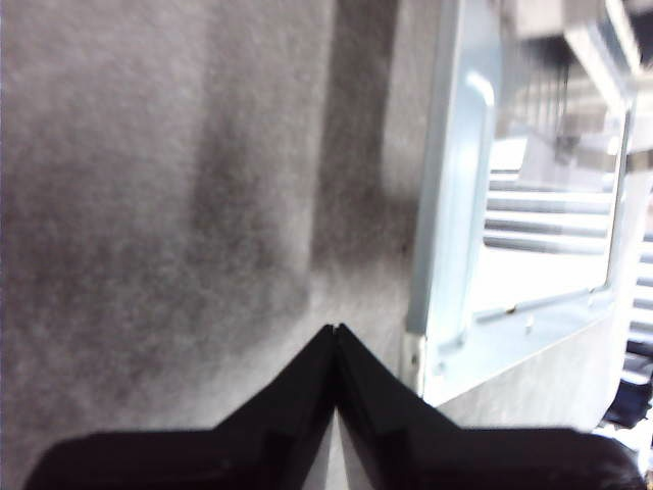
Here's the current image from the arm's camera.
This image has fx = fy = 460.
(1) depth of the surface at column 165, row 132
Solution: 0.108 metres
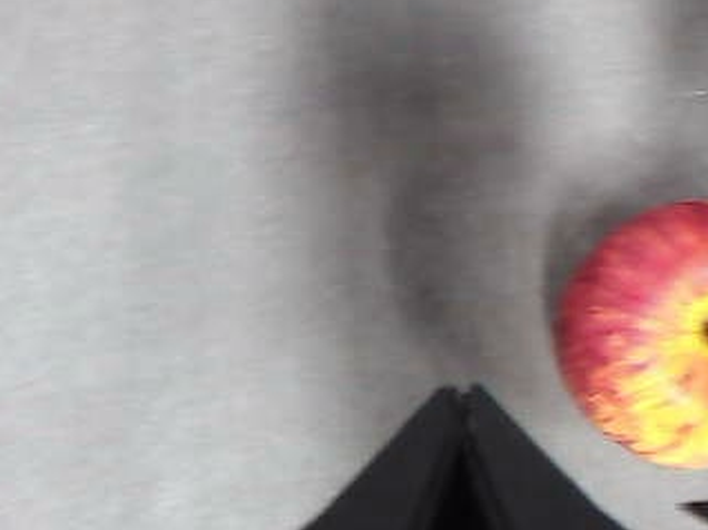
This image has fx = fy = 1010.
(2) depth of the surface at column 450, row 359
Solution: 0.335 metres
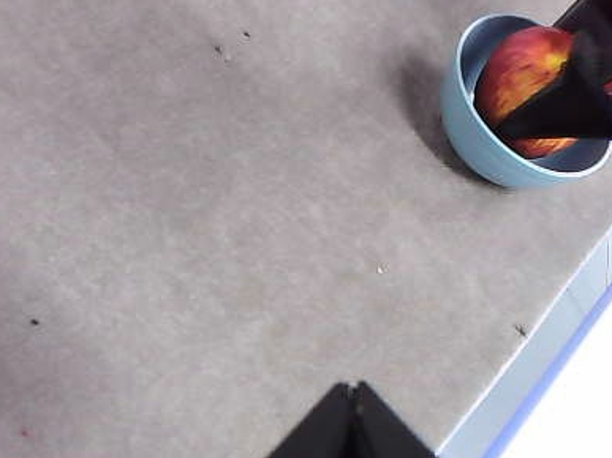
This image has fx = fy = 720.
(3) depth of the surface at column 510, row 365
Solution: 0.423 metres
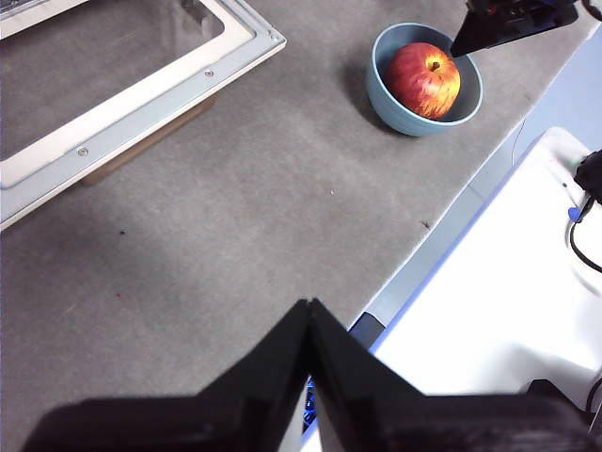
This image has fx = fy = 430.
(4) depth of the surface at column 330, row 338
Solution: 0.102 metres
